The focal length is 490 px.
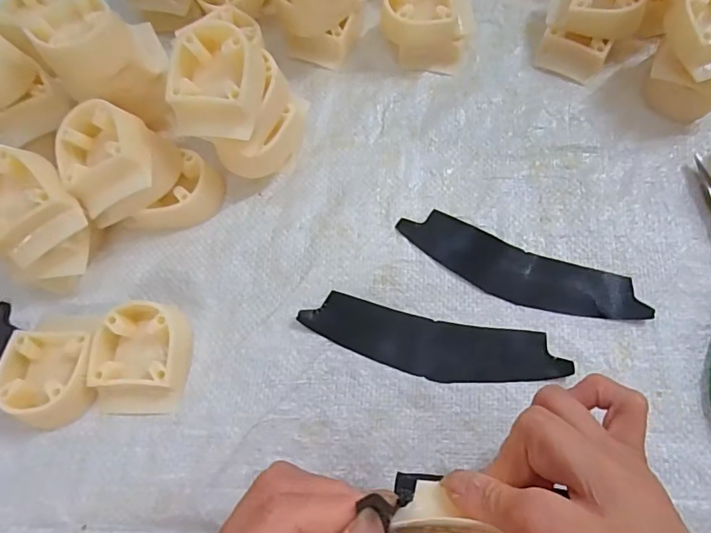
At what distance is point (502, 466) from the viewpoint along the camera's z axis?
194 mm

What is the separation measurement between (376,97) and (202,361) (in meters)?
0.210

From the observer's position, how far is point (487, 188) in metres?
0.317

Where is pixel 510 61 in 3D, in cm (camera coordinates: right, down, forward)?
(11.2, -14.8, 34.8)

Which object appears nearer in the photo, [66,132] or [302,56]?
[66,132]

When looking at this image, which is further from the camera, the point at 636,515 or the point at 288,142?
the point at 288,142

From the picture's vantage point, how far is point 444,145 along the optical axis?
1.087ft

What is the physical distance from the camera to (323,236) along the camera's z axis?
1.025ft

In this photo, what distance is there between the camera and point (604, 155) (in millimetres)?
316

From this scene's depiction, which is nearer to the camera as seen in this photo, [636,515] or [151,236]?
[636,515]

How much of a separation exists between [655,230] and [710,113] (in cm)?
10.2

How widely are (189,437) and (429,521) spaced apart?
0.516ft

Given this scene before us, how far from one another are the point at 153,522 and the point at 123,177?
0.621 ft

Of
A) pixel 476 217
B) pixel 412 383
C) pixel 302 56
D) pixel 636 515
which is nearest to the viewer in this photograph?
pixel 636 515

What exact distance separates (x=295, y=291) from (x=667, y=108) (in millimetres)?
281

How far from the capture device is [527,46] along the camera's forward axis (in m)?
0.352

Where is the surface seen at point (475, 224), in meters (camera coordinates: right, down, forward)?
(0.076, -0.027, 0.307)

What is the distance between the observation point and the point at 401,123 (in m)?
0.340

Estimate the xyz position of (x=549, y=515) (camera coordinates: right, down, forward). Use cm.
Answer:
(6.1, 7.8, 15.0)

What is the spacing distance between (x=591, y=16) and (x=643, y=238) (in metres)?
0.155

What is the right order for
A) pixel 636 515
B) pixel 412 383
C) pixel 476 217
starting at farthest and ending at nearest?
pixel 476 217
pixel 412 383
pixel 636 515

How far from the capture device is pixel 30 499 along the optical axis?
0.915 ft

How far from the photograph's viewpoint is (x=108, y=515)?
10.88 inches
